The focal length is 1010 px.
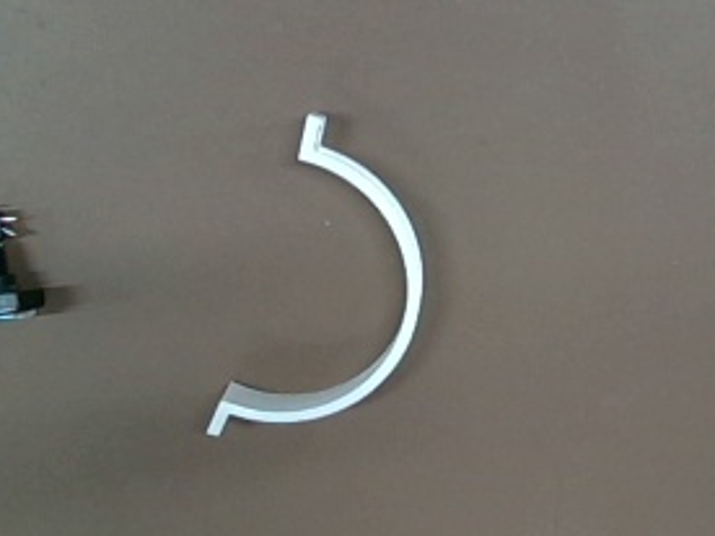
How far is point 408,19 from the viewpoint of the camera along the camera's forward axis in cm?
54.7

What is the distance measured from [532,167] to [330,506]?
0.782 ft

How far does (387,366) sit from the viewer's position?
0.58 metres

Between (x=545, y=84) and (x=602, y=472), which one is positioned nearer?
(x=545, y=84)

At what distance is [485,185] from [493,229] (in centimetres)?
2.6

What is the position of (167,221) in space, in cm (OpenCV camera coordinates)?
(-10.7, -2.7, 58.7)

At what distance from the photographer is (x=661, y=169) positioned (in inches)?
21.70

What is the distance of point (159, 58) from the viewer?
0.57 metres

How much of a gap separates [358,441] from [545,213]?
0.576ft

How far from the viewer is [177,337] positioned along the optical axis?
23.72 inches

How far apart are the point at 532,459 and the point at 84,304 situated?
0.28 metres

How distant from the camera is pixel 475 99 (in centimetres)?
55.3

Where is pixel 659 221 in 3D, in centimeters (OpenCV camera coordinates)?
(17.2, -2.7, 55.8)

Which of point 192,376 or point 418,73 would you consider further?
point 192,376

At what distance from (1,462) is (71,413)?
5.5 cm

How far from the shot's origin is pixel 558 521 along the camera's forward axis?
0.61 m

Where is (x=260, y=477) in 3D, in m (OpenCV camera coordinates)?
(-0.056, 0.125, 0.618)

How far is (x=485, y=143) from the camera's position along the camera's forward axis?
21.97 inches

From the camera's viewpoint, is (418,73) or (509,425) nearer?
(418,73)

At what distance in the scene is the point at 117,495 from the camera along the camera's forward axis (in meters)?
0.63

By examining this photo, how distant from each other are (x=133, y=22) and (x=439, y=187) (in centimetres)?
19.1
